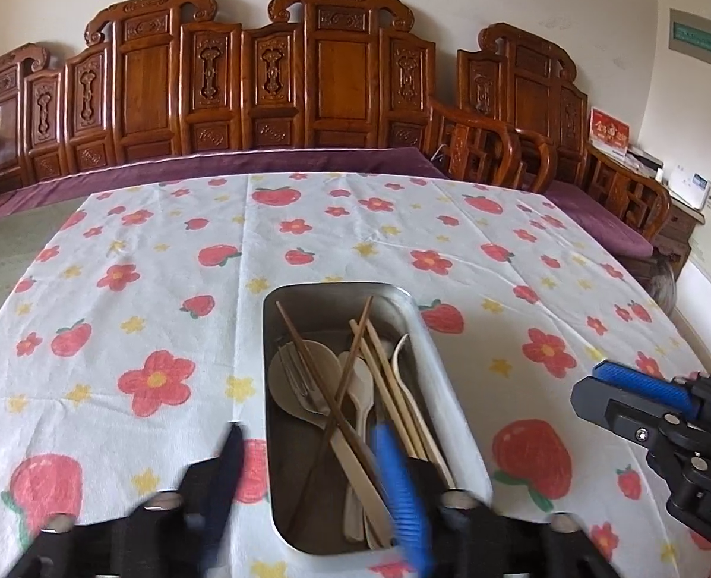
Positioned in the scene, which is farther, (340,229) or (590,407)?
(340,229)

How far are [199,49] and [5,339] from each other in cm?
118.3

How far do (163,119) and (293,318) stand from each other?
1177mm

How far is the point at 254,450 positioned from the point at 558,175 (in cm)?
169.2

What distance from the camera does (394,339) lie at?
0.321 m

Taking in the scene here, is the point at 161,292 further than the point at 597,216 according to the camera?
No

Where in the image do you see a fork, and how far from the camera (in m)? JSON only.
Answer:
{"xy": [298, 368], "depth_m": 0.257}

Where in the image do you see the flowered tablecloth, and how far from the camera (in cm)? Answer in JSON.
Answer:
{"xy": [134, 304], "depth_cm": 33.2}

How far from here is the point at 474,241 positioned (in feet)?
1.718

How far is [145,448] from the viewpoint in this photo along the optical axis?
21.2 cm

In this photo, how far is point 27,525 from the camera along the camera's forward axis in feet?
0.439

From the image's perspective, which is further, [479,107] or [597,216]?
[479,107]

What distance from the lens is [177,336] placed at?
30.5cm

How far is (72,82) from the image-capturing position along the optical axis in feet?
2.993

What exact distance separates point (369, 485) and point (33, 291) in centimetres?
45.7

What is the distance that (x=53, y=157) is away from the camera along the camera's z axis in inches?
39.25

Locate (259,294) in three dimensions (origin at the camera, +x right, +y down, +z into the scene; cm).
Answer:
(-9.8, 0.4, 36.5)

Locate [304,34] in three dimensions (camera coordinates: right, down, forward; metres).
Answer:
(-0.145, -0.912, 1.061)

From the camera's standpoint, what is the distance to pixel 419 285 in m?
0.410

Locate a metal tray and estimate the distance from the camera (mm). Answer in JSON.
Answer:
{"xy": [337, 301], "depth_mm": 309}
